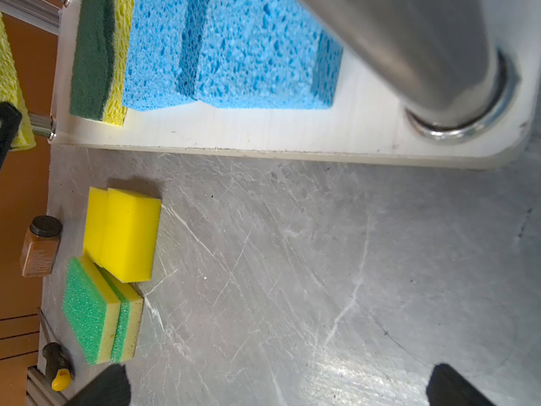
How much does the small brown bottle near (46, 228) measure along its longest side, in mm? 113 mm
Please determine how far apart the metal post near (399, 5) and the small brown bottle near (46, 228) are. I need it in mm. 642 mm
